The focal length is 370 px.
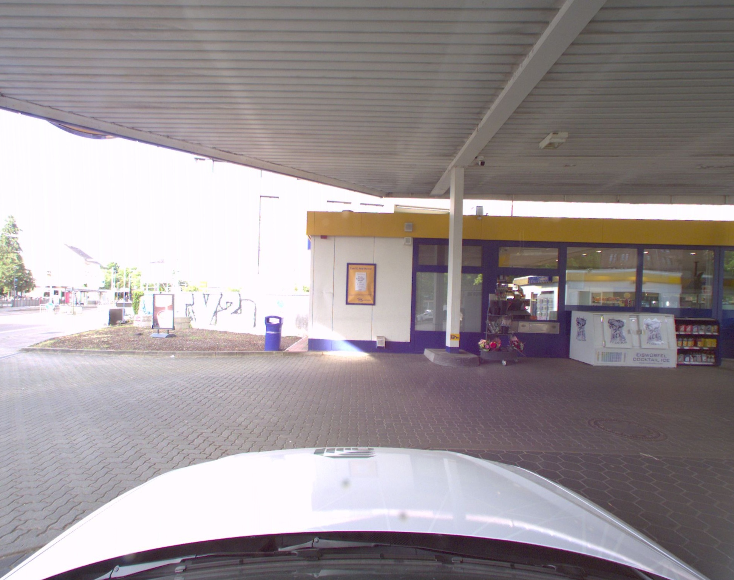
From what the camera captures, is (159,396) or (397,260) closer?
(159,396)

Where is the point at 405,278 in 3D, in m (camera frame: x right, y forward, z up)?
(0.94, 9.49, 0.28)

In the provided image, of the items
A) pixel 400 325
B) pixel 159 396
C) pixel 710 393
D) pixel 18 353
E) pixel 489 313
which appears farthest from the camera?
pixel 18 353

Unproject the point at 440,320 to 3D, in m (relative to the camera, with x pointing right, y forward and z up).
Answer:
(1.83, 9.52, -0.79)

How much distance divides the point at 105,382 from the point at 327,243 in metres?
5.69

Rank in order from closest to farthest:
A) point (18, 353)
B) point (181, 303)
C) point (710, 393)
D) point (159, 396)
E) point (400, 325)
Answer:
point (159, 396), point (710, 393), point (400, 325), point (18, 353), point (181, 303)

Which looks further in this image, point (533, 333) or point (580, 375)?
point (533, 333)

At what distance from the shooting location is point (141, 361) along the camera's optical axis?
863 cm

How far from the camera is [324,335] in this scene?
932cm

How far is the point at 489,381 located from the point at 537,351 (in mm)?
3472

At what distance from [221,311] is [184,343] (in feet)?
20.5

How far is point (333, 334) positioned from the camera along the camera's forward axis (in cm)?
930

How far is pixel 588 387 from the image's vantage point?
6.64m

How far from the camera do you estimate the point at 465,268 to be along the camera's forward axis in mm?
9559

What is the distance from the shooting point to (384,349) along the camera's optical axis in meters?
9.39

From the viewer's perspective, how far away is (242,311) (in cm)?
1587

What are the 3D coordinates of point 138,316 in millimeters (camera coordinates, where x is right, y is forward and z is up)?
(-11955, 18148, -1314)

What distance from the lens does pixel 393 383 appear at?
21.3 feet

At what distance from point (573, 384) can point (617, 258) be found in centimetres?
745

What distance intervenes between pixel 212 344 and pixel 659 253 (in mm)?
13106

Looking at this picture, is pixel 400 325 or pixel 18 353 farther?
pixel 18 353

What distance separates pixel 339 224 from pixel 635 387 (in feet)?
22.6

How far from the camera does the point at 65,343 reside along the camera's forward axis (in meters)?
10.9
